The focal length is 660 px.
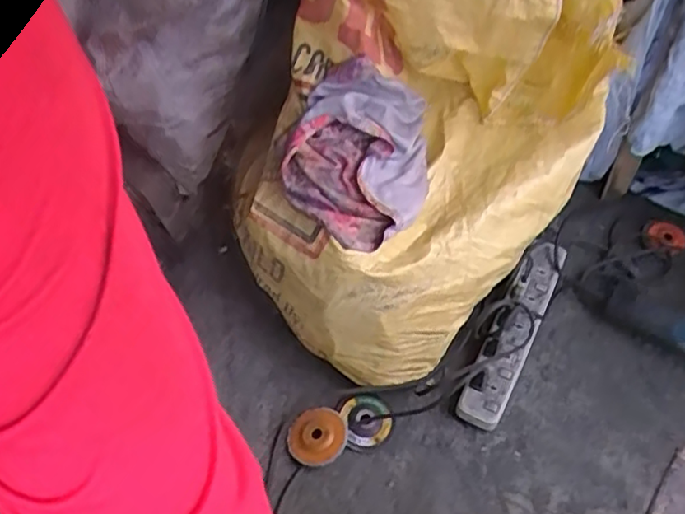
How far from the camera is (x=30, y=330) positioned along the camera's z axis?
20.5cm

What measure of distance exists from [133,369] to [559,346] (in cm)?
93.6

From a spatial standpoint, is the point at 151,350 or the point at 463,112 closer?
the point at 151,350

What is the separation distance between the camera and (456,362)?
1.021 meters

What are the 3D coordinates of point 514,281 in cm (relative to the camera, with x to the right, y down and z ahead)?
(27.5, 3.9, 105.6)

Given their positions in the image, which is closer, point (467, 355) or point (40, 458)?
point (40, 458)

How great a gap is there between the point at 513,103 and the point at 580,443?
53.0 centimetres

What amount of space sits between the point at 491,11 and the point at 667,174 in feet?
1.790

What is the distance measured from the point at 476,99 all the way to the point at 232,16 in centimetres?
40.1

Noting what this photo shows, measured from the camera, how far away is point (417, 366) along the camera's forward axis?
95.5 centimetres

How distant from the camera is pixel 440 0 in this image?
85.3 centimetres

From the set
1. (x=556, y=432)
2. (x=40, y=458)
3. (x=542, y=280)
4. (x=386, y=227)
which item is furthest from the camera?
(x=542, y=280)

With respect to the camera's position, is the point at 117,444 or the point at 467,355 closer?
the point at 117,444

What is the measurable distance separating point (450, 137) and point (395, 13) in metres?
0.224

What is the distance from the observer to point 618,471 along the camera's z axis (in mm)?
926

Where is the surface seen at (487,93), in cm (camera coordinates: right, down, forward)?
(22.8, -25.6, 103.2)

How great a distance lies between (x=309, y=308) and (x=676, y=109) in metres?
0.668

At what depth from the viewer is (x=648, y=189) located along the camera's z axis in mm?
1252

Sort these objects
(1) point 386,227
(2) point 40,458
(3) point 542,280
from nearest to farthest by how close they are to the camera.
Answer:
1. (2) point 40,458
2. (1) point 386,227
3. (3) point 542,280

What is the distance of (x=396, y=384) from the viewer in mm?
961

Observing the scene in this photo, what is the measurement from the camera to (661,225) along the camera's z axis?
1150 mm

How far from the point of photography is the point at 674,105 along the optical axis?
1071 millimetres

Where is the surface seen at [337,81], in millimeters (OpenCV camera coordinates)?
(-6, -237, 891)
